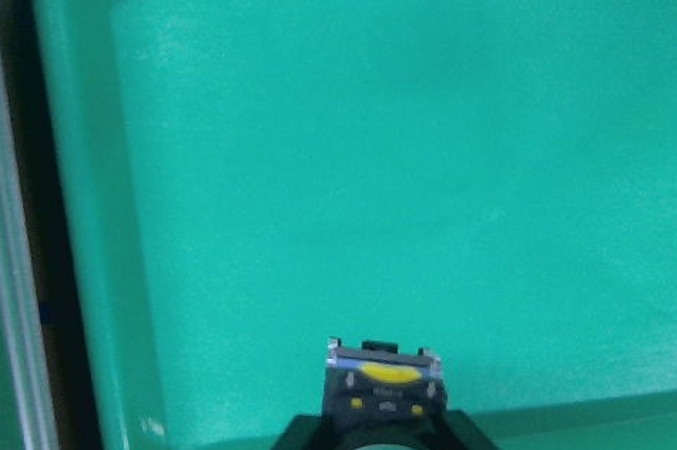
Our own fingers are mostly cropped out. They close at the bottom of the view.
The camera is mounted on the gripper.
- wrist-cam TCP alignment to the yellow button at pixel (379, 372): 0cm right and 2cm up
